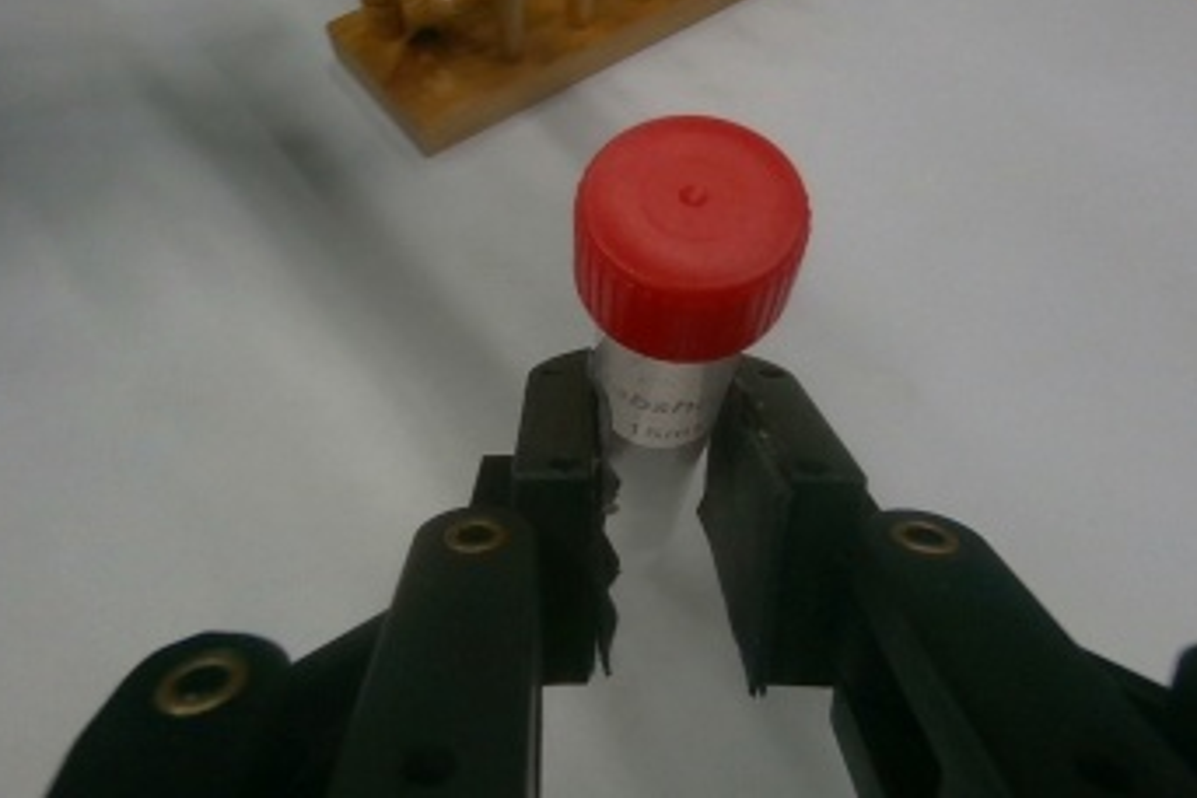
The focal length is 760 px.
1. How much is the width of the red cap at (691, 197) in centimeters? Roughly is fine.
approximately 2 cm
